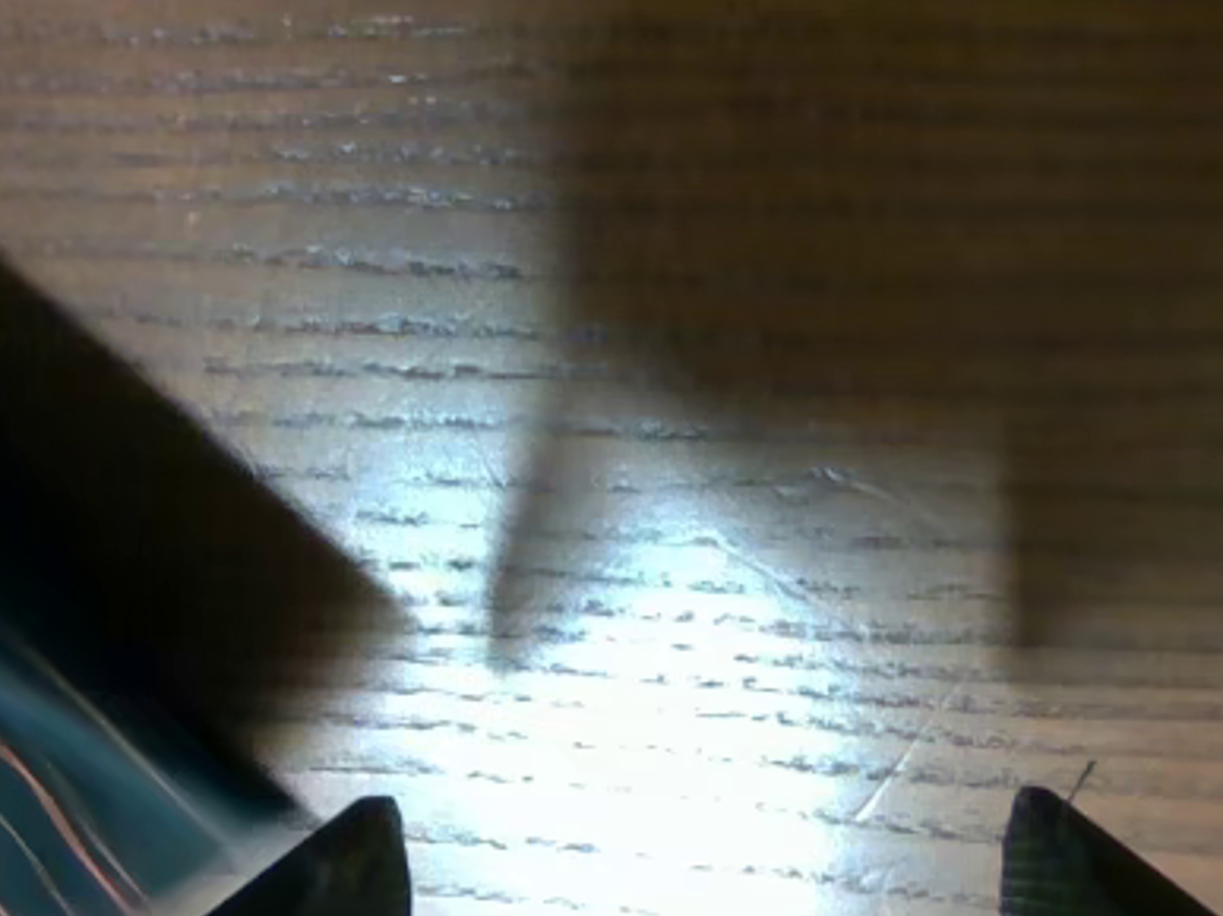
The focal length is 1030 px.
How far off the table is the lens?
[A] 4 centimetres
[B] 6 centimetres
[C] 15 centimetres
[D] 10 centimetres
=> D
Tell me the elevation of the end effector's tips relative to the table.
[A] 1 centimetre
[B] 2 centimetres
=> B
